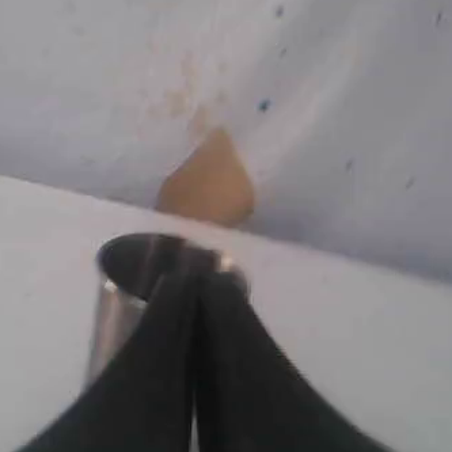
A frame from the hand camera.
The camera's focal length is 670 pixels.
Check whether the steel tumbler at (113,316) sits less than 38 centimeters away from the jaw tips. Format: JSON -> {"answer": true}
